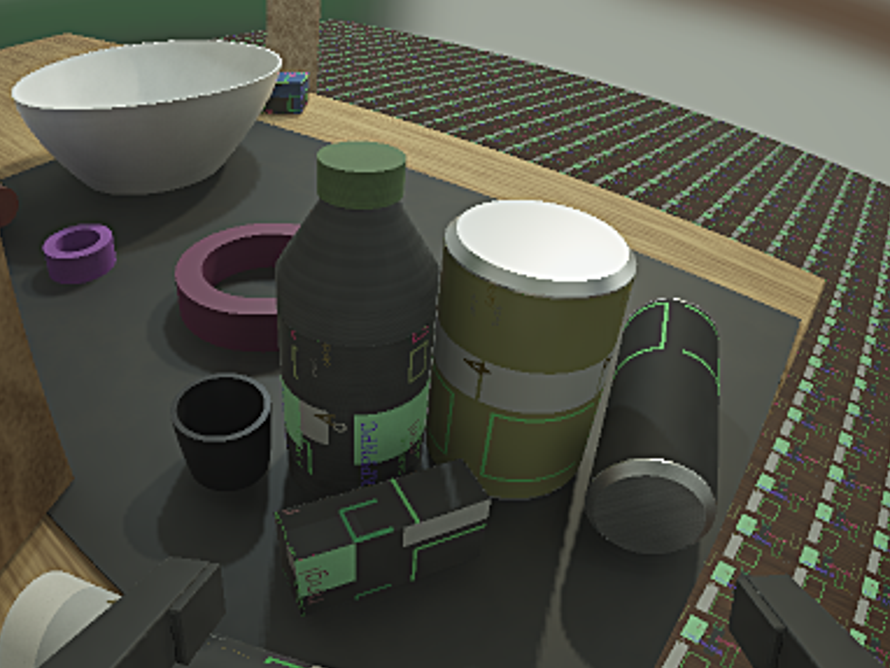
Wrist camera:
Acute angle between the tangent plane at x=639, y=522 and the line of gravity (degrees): 0
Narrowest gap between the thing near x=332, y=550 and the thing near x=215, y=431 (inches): 2
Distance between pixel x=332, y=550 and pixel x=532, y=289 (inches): 4
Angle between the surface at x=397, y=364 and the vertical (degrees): 0
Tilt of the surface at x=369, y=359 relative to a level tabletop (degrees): 90
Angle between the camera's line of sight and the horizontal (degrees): 35
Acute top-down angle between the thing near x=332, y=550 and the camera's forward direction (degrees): 59
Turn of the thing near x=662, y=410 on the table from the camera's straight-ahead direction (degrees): 15
